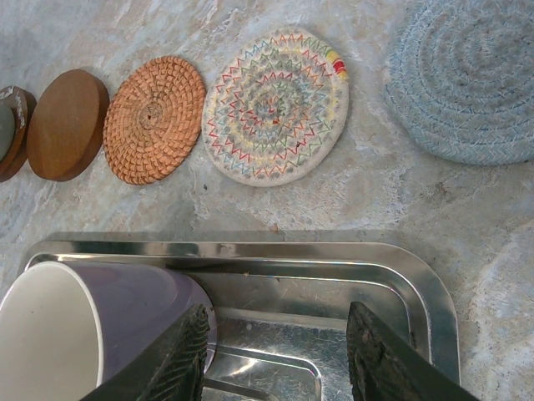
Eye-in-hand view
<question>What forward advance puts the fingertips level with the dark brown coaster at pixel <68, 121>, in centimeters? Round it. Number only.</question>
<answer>23</answer>
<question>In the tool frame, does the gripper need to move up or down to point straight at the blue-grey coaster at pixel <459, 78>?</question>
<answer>up</answer>
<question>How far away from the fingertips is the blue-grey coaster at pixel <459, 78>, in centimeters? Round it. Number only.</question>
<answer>15</answer>
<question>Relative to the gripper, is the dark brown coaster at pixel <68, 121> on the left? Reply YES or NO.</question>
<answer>YES.</answer>
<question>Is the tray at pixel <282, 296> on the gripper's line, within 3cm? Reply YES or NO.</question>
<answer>NO.</answer>
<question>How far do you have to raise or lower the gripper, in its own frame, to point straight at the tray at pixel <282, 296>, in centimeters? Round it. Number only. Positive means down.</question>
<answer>6</answer>
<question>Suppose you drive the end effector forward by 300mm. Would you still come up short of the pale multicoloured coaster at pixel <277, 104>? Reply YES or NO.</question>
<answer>NO.</answer>
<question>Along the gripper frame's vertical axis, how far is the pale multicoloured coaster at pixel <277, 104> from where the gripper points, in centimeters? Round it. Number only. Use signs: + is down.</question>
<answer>-4</answer>
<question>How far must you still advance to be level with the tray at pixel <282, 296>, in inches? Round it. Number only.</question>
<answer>3</answer>
